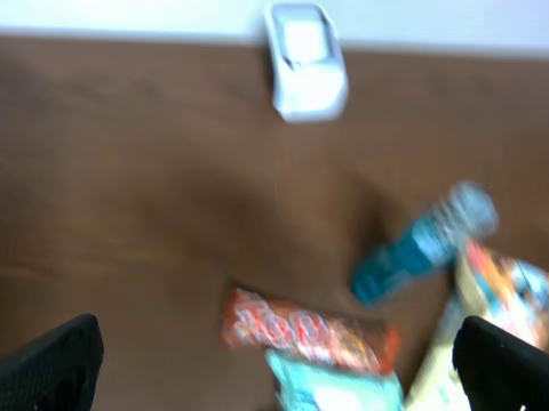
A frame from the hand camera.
Is the green wipes pack seen at (317,388) within a radius of 7.7 inches around the gripper fingertips? Reply YES or NO.
NO.
